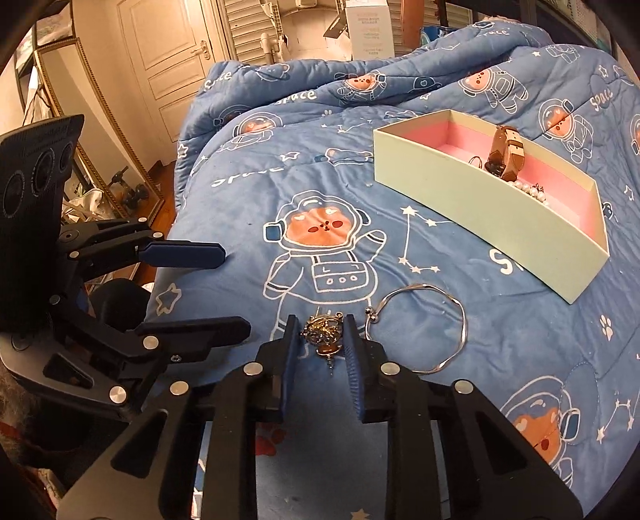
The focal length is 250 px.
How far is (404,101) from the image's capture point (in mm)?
348

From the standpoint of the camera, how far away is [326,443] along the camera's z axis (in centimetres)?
8.4

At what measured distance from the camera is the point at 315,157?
248 mm

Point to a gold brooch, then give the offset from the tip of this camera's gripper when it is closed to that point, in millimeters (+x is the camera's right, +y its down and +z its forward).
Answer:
(323, 335), offset (1, 2, -12)

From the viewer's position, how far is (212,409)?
0.206ft

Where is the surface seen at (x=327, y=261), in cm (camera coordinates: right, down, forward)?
(0.5, 0.2, 15.2)

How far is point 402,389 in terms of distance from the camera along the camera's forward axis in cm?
6.7

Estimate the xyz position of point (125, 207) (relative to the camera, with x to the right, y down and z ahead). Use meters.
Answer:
(-1.415, -0.371, 1.356)

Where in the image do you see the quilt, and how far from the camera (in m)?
(224,304), 0.138 m

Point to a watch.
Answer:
[505,154]

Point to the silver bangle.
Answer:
(420,328)

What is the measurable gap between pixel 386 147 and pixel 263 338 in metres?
0.164

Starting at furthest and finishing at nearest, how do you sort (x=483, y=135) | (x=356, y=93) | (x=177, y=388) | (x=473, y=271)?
(x=356, y=93) → (x=483, y=135) → (x=473, y=271) → (x=177, y=388)

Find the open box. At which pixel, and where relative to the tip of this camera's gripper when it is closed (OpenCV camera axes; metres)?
[476,224], offset (0.109, -0.060, 0.017)

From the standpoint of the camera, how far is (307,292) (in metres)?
0.139

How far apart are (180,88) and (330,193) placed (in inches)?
90.22

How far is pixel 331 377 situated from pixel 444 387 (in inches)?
2.15

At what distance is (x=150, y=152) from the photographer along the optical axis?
1875 mm

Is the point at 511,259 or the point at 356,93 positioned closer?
the point at 511,259

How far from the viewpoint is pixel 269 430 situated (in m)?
0.087

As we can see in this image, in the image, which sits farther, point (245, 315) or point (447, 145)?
point (447, 145)

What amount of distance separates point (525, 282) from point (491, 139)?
0.606 feet
